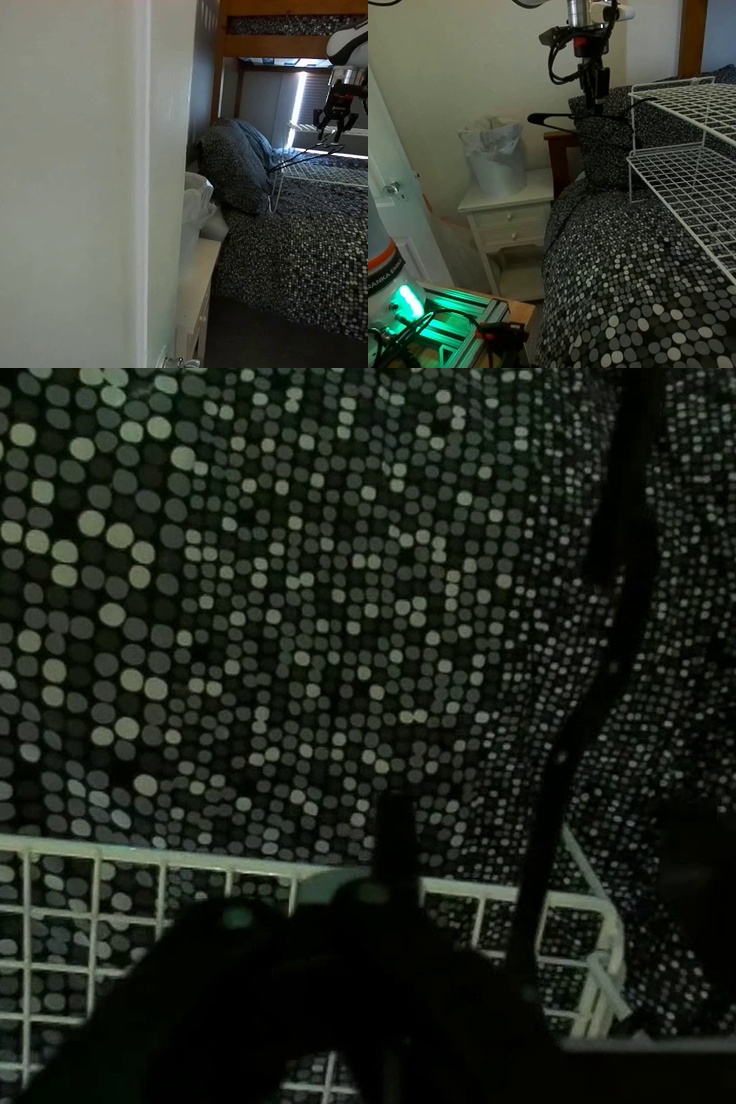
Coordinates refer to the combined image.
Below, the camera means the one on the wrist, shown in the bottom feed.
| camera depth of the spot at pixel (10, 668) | 0.482 m |
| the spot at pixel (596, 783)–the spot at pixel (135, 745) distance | 0.279 m |
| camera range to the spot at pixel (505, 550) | 0.490 m |
